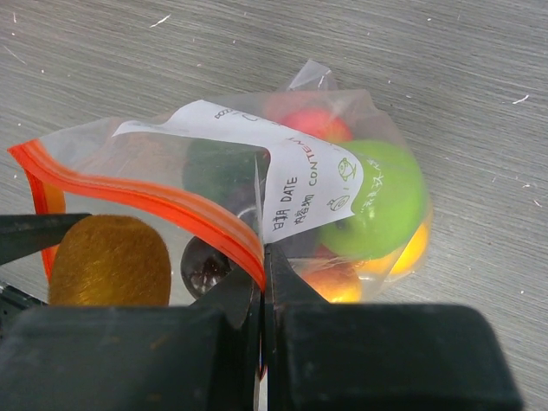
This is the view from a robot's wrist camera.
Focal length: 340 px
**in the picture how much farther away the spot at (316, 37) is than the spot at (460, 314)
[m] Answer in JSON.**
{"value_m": 0.279}

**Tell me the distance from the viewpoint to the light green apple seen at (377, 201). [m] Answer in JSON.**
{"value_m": 0.193}

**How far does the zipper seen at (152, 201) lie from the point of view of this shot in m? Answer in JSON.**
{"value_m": 0.108}

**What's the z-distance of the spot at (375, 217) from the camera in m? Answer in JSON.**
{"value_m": 0.195}

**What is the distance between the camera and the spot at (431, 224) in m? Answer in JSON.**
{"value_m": 0.311}

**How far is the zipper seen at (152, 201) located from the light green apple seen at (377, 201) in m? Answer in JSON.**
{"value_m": 0.130}

